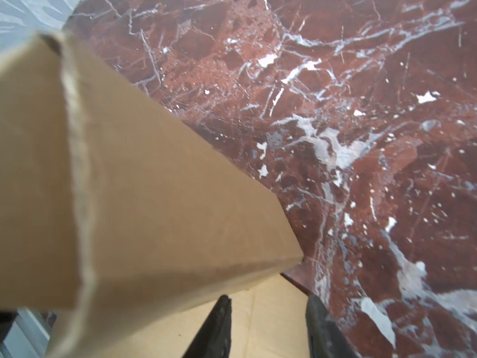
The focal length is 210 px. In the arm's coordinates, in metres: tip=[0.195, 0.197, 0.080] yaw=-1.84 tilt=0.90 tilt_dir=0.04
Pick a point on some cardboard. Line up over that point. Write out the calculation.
Cardboard: at (270, 345)
Going straight down, the gripper lands at: (297, 292)
Gap right in the picture ≈ -0.022 m
Gap up in the picture ≈ -0.033 m
Picture right, in the arm's axes = (cos(yaw), sin(yaw)) = (cos(-1.84), sin(-1.84)) = (-0.266, -0.964)
Picture up, in the arm's axes = (-sin(yaw), cos(yaw)) = (0.964, -0.266)
Move = gap right * picture right + gap up * picture up = -0.022 * (-0.266, -0.964) + (-0.033) * (0.964, -0.266) = (-0.026, 0.030) m
Goal = tip + move = (0.195, 0.197) + (-0.026, 0.030) = (0.169, 0.227) m
Distance to move = sqrt((-0.026)^2 + 0.030^2) = 0.040 m
Already lined up (within 0.02 m)? 0.040 >= 0.02, so no
